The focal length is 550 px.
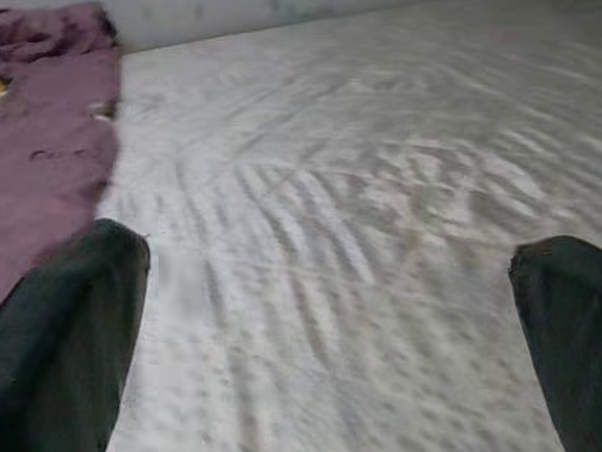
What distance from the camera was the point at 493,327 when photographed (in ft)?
1.377

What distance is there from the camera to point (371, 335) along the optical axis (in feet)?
1.399

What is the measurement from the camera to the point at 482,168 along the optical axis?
63.3 cm

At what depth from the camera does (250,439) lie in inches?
14.10

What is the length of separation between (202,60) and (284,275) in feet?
2.619

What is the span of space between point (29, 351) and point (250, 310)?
0.410 metres

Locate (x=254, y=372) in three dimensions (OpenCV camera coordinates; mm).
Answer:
(-34, 107, 408)

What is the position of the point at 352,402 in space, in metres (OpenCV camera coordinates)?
(0.035, 0.118, 0.375)

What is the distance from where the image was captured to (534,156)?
64.6 cm

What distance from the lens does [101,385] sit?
0.256 ft

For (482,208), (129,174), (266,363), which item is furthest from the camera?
(129,174)

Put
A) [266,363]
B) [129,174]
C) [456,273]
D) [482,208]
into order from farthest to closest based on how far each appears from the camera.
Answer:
[129,174] → [482,208] → [456,273] → [266,363]

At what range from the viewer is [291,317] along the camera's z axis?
17.85 inches

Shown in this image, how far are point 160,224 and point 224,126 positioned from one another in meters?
0.275

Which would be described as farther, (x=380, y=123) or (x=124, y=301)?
(x=380, y=123)

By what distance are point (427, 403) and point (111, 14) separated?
1204mm

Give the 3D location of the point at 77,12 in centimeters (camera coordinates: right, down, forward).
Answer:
(-47.5, -45.1, 117.5)

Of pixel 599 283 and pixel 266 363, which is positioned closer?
pixel 599 283

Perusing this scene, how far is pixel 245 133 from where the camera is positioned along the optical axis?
2.623 feet

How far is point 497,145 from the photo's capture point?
26.81 inches

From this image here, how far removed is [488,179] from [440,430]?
1.106 ft

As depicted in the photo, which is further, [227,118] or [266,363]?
[227,118]

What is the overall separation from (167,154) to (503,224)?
0.453 m
